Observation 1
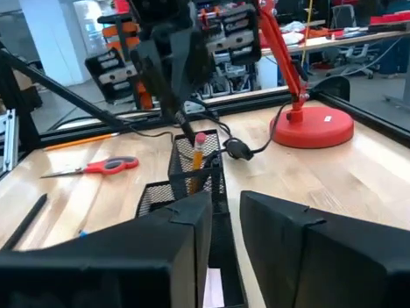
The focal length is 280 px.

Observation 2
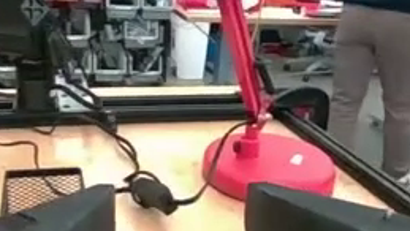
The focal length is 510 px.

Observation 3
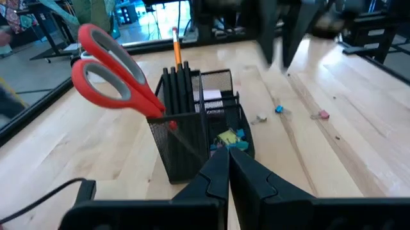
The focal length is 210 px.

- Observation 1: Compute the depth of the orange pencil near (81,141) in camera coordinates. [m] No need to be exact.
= 0.69
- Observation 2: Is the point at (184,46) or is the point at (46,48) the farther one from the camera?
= point at (184,46)
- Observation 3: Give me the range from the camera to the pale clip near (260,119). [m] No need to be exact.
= 0.34
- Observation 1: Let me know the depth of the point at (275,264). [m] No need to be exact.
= 0.07
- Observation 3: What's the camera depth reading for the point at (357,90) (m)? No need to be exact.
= 0.37
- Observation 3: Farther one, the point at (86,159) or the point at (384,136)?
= point at (86,159)
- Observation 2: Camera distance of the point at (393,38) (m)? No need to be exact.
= 2.08
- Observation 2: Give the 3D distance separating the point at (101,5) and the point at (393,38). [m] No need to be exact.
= 1.19
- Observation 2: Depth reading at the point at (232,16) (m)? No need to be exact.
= 0.44
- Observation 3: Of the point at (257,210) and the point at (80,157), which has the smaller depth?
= point at (257,210)
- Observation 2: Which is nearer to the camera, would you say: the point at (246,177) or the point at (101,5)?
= point at (246,177)
